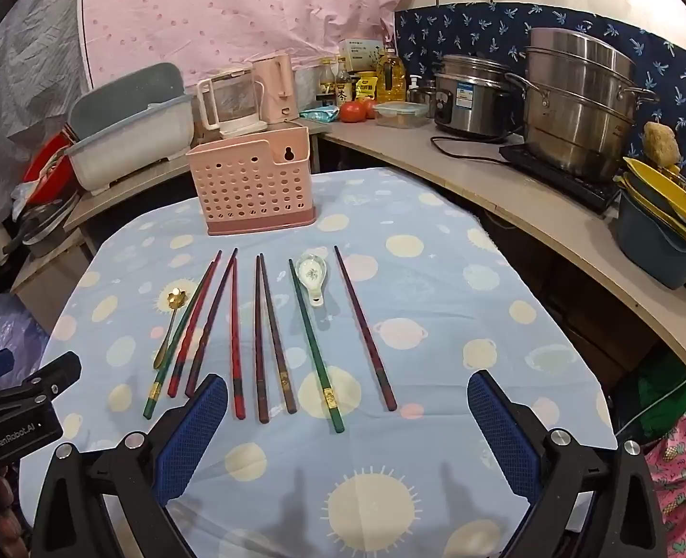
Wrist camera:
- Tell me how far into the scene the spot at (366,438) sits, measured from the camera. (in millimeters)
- I'd say 209 mm.
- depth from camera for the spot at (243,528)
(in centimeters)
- About 15.1 cm from the camera.
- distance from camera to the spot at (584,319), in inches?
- The camera is 17.4 in from the spot at (584,319).
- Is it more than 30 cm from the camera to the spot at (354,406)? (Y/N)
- N
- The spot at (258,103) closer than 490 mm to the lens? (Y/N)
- N
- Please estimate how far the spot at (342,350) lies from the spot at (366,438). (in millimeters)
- 91 mm or so.
